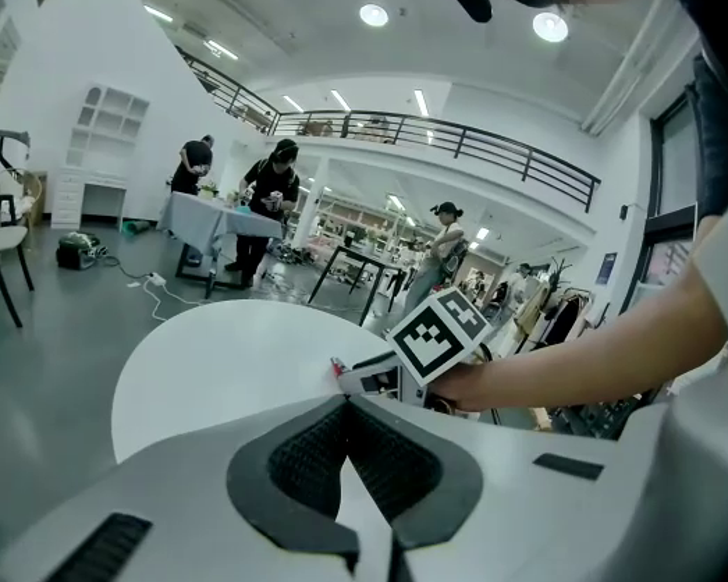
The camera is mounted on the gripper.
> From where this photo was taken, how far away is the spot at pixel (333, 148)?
~4.42 metres
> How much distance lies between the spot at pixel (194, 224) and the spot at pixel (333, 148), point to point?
~4.36 metres
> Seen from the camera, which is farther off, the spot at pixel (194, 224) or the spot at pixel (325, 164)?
the spot at pixel (325, 164)
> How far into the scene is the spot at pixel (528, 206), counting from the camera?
~3.14 metres
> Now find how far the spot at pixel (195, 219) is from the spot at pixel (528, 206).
~4.68 metres
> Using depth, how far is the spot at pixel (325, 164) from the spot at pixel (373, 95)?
~3.82 metres
